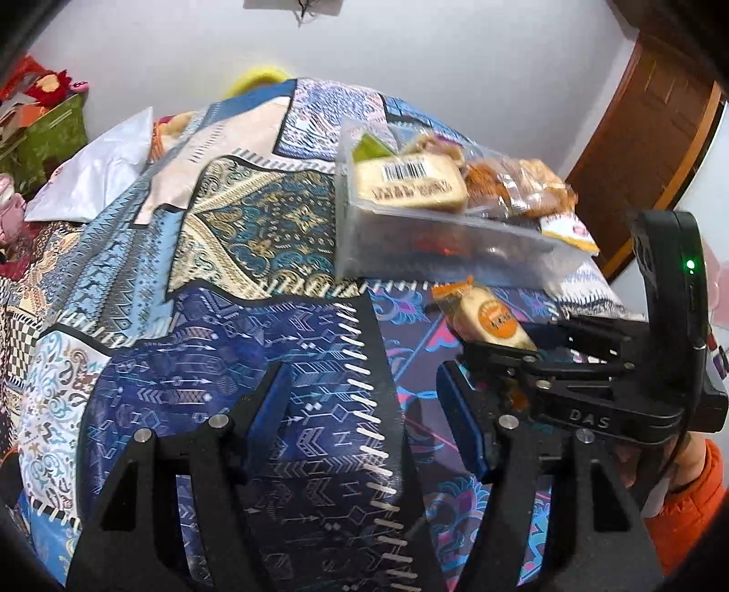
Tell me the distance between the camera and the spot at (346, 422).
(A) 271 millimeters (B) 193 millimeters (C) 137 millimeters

(C) 137 millimeters

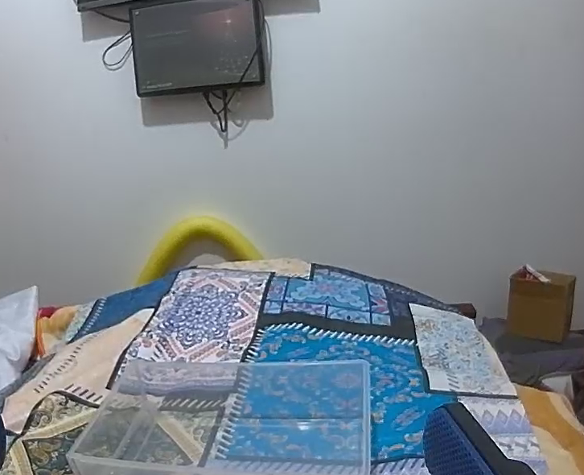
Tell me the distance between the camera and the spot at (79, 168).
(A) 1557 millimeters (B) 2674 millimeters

(A) 1557 millimeters

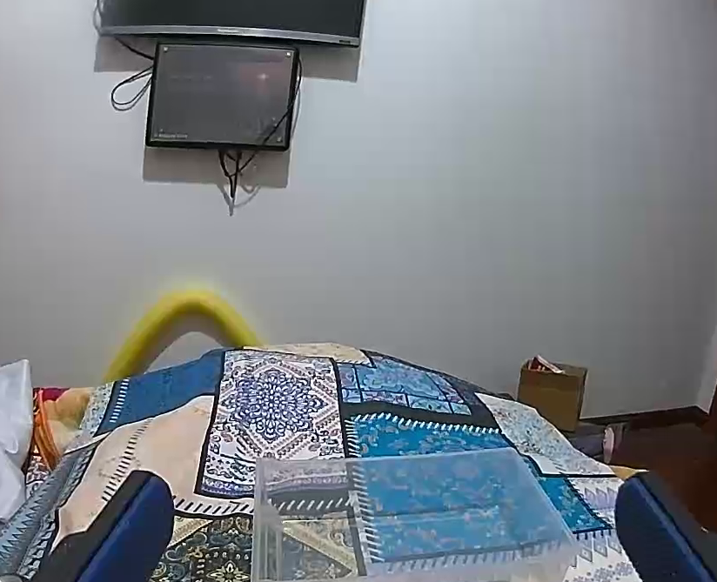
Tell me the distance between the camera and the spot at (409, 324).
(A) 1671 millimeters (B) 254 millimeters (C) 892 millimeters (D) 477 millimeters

(A) 1671 millimeters

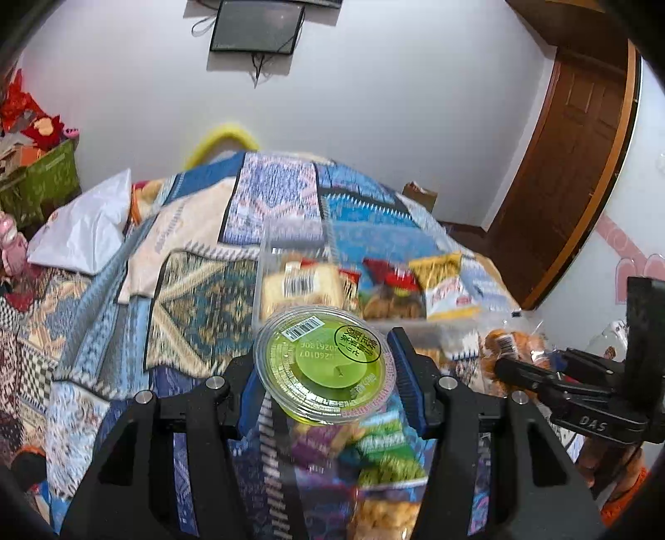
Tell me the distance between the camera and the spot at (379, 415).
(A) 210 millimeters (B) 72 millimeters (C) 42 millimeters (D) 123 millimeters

(A) 210 millimeters

